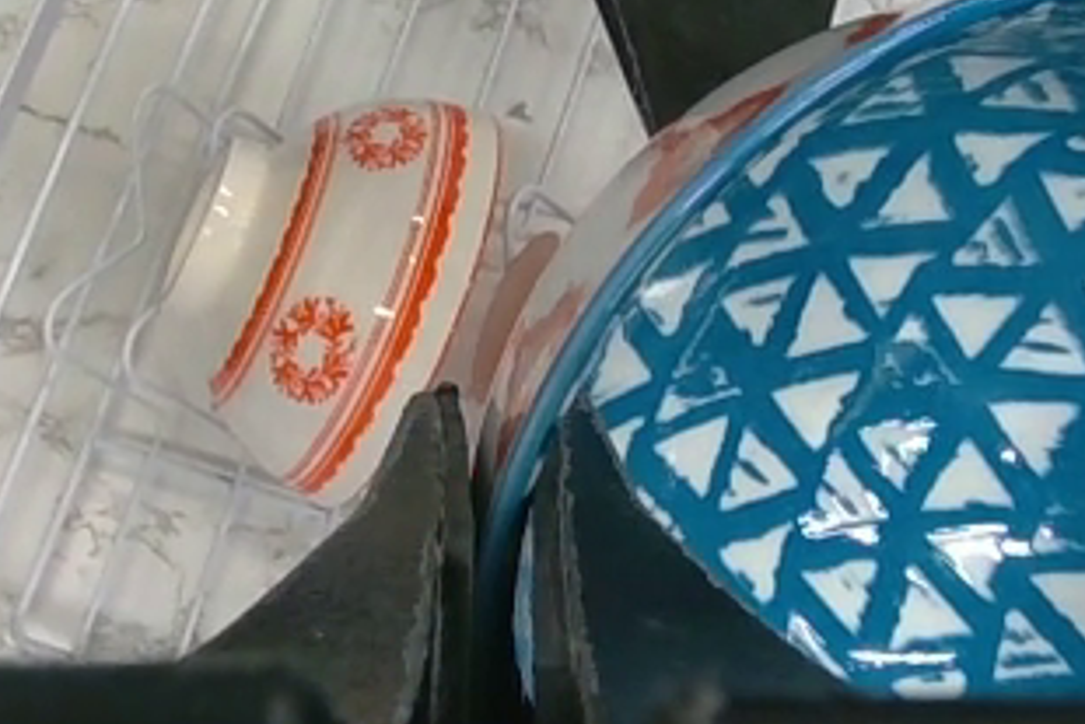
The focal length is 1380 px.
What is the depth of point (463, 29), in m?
0.474
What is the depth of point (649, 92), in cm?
18.3
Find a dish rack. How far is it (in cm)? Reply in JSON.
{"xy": [22, 505], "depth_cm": 43.5}
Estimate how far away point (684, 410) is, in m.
0.168
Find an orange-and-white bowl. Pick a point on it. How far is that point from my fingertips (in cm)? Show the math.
Where the fingertips would meet: pixel (512, 422), depth ≈ 14.9 cm
Orange-and-white bowl: pixel (334, 243), depth ≈ 32.0 cm
Forward = object depth - fingertip depth = 32.0 - 14.9 = 17.1 cm
Right of the fingertips ≈ -4.4 cm
Down from the fingertips ≈ -2.0 cm
Straight-line distance = √(forward² + right² + down²) = √(17.1² + (-4.4)² + (-2.0)²) = 17.8 cm
